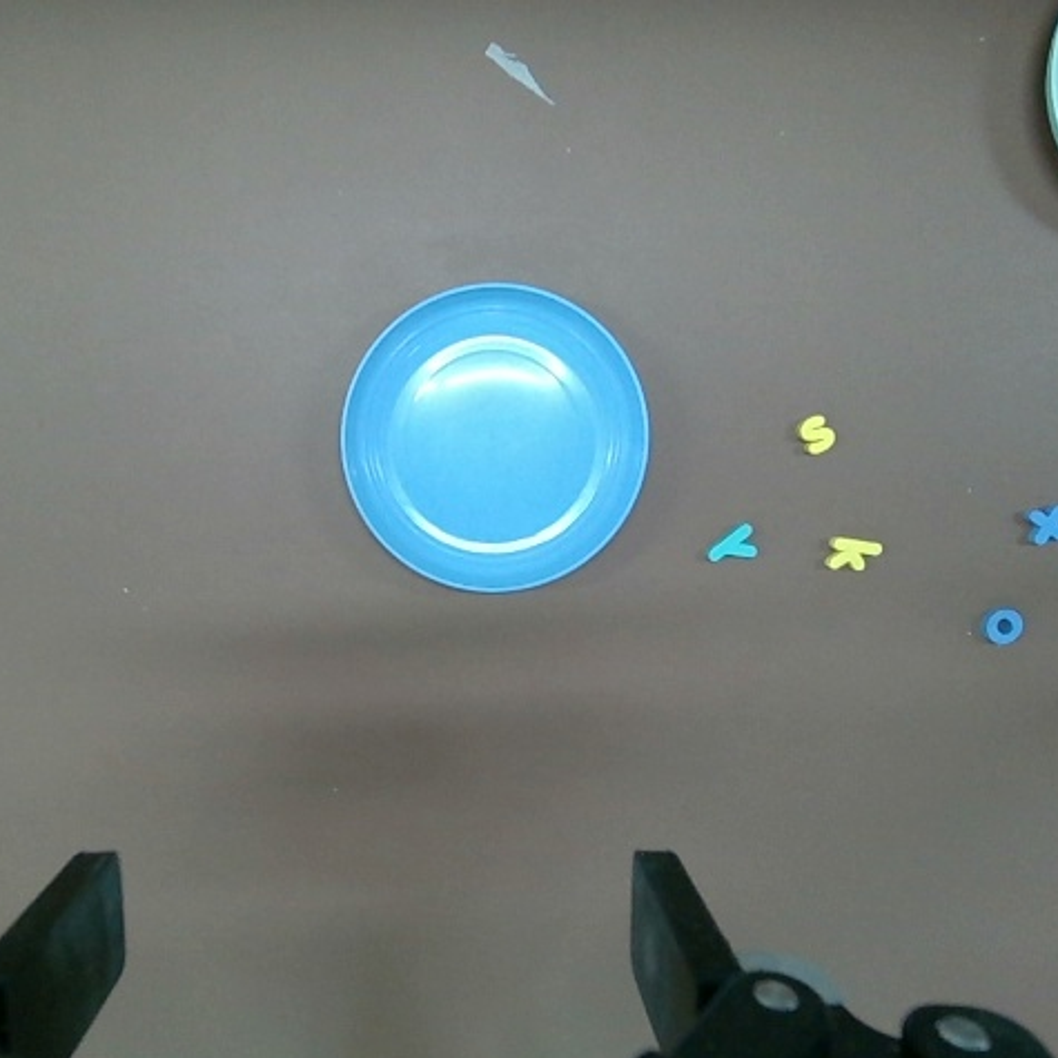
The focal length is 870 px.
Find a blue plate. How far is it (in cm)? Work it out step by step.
Position in the image: (495, 410)
Opposite edges: (494, 283), (494, 591)
Span in pixels = 591 - 283 = 308 px
Real span ≈ 19.8 cm
Depth = focal length * real span / span in pixels = 870 * 19.8 / 308 = 55.9 cm
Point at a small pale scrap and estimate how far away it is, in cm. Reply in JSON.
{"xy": [500, 54], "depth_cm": 54.9}
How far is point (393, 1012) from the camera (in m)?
0.636
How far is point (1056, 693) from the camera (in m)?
0.602
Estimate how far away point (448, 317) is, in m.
0.556
